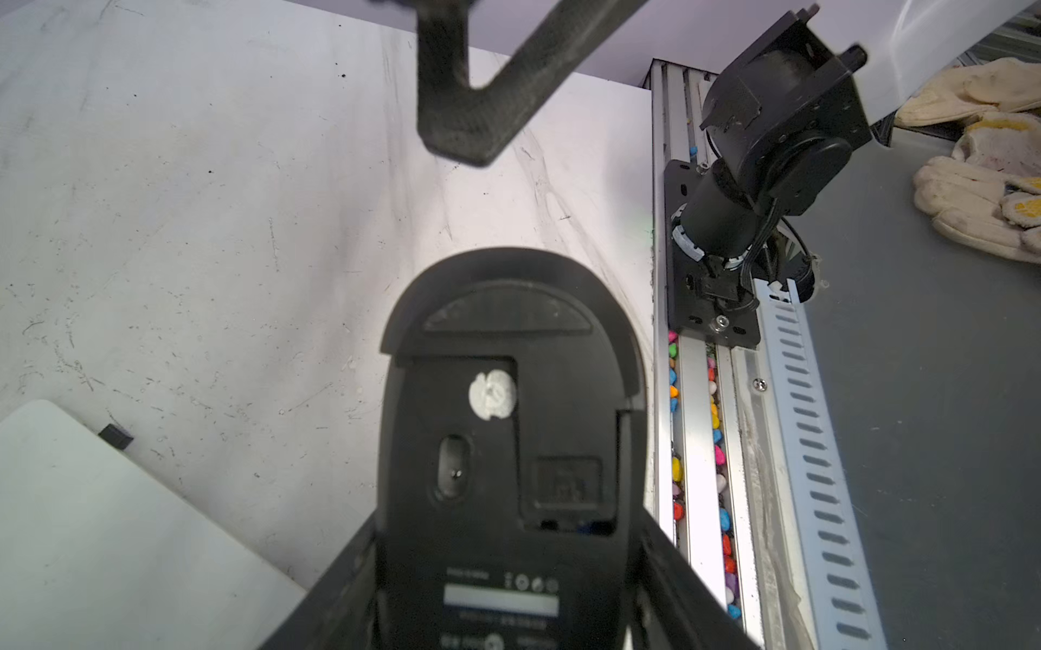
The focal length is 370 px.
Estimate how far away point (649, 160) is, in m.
0.397
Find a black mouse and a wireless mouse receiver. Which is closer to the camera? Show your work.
Black mouse: pixel (508, 394), depth ≈ 7.7 cm
Wireless mouse receiver: pixel (115, 437), depth ≈ 20.5 cm
Comparison: 7.7 < 20.5
Closer to the camera: black mouse
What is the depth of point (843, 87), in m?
0.193
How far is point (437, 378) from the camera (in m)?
0.078
